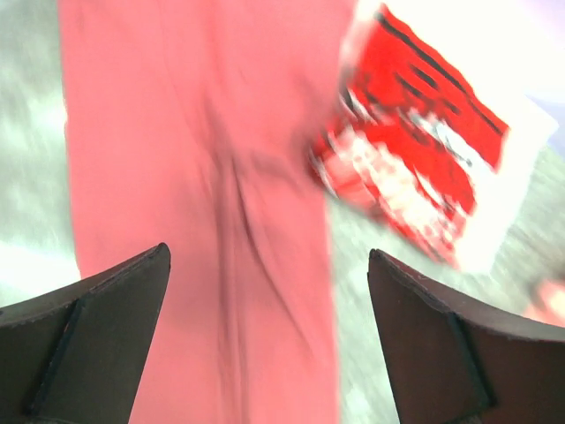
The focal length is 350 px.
Question: Is the closest approach of the TCP's axis to the cloth at (197, 99) within 5 cm? Return JSON.
Answer: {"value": false}

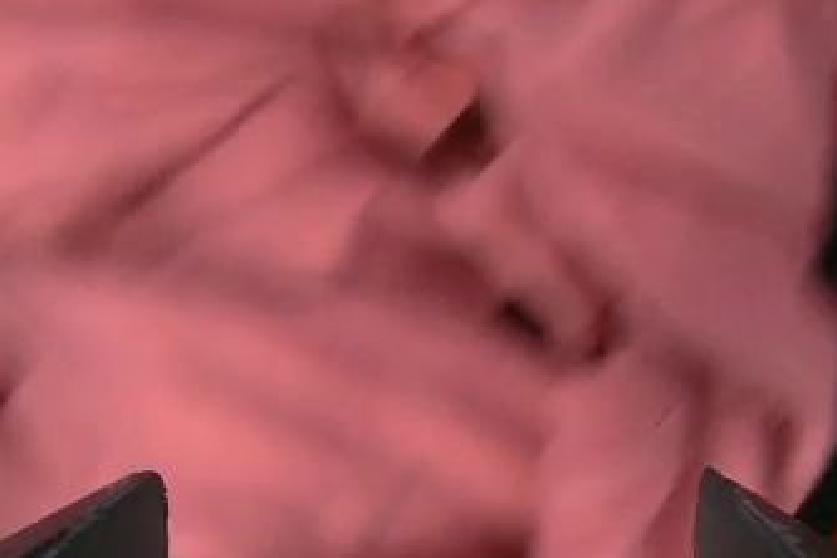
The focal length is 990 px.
Question: Is the closest approach of the TCP's axis to the cloth at (164, 36) within 3 cm? Return JSON.
Answer: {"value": false}

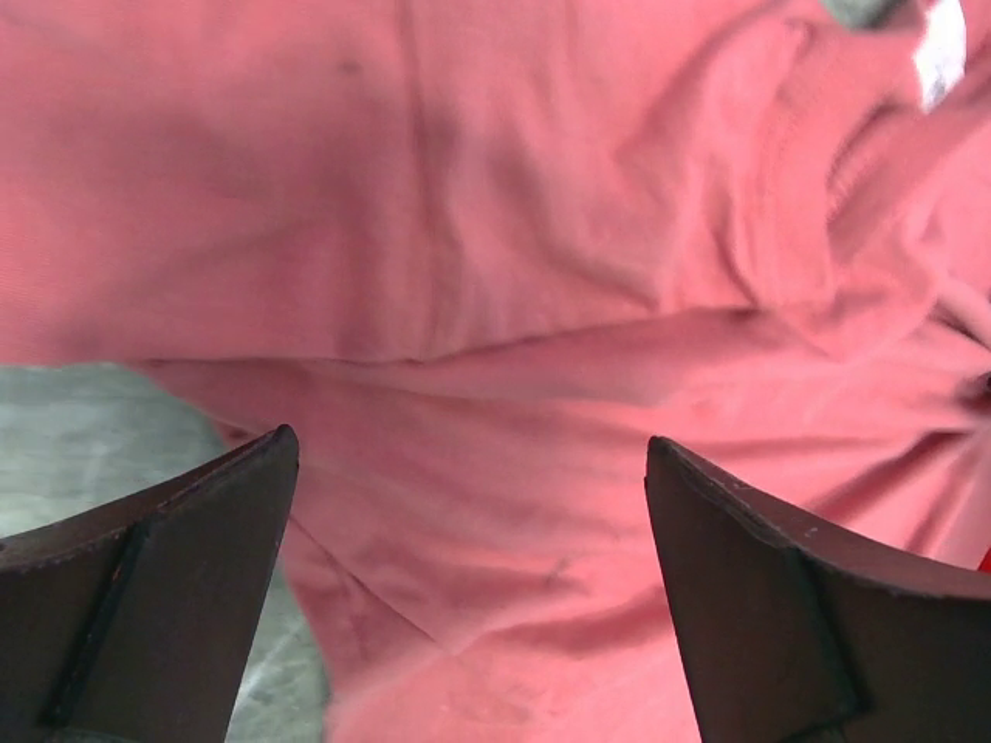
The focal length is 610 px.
Question: Is the closest approach of the TCP's axis to the cloth at (486, 243) within 3 cm? Return JSON.
Answer: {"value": true}

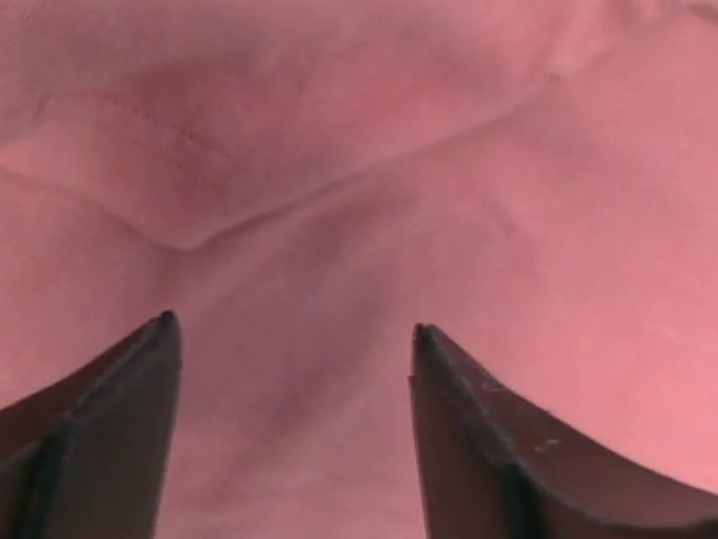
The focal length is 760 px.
Question: Is the closest approach of the TCP's axis to the cloth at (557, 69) within 3 cm? Return JSON.
Answer: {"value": false}

